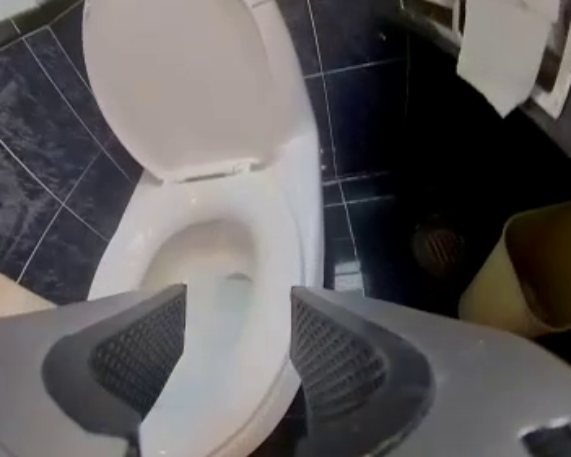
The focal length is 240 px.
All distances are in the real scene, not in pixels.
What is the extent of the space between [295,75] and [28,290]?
0.769 metres

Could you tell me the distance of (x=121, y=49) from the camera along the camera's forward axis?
28.5 cm

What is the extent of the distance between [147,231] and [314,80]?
546 millimetres

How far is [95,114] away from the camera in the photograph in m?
0.564

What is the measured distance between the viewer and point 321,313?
94mm

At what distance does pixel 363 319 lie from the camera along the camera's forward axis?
82mm

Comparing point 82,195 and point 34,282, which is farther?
point 82,195

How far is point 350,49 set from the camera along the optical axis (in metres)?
0.495

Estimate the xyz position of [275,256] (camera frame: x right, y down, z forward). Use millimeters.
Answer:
(-13, 39, 349)

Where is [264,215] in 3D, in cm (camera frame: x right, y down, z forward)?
(-3.2, -2.0, 38.2)

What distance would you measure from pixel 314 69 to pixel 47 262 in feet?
2.752

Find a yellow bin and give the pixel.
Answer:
(549, 264)

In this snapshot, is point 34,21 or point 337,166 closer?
point 34,21

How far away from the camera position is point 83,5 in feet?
1.033

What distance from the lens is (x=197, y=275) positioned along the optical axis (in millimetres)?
543

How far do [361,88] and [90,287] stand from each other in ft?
3.096

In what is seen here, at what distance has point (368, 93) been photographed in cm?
60.2

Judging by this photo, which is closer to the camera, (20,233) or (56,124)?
(20,233)
